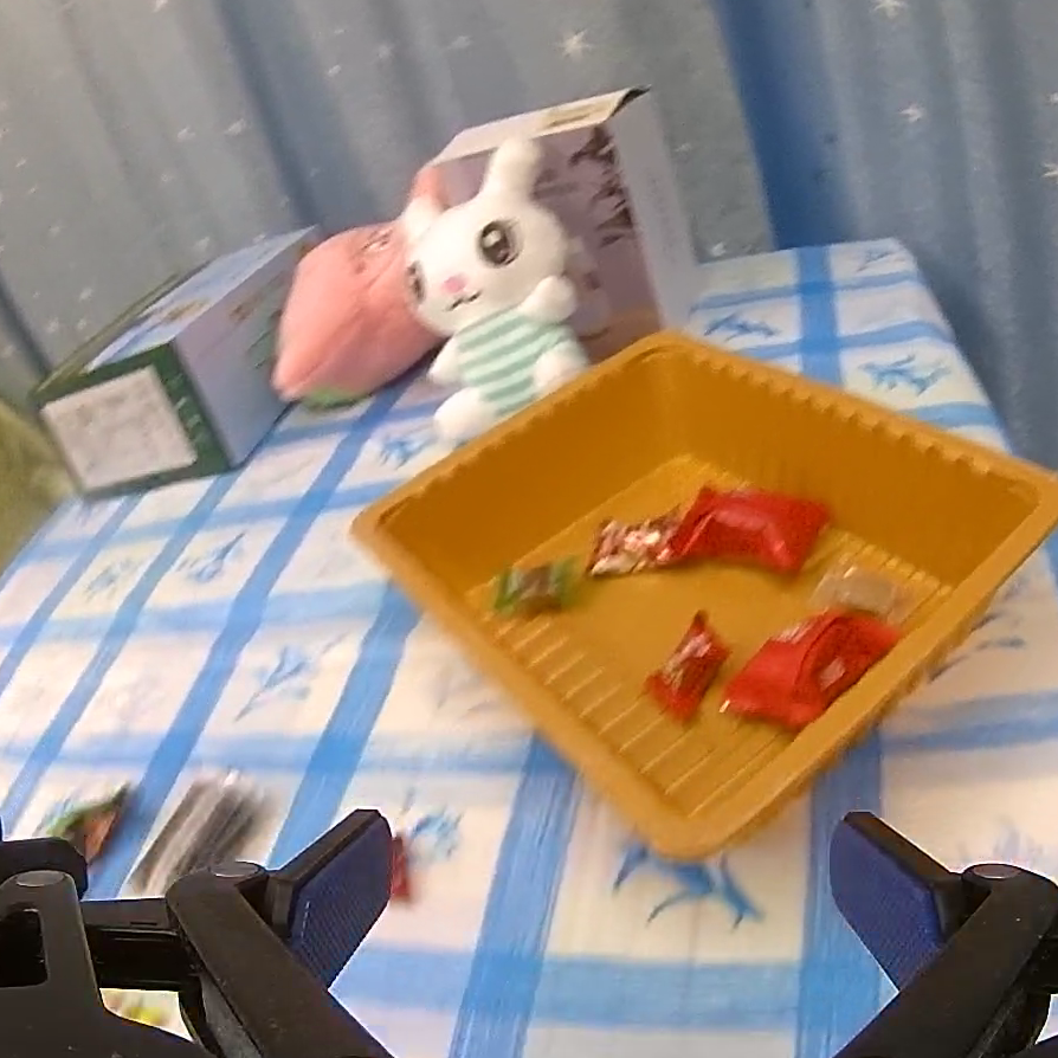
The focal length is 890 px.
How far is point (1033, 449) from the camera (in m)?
0.785
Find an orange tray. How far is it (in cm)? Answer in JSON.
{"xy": [670, 417], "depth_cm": 50.3}
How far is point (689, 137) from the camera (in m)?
0.697
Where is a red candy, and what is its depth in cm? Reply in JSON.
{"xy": [801, 669], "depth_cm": 34.4}
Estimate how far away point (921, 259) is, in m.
0.720
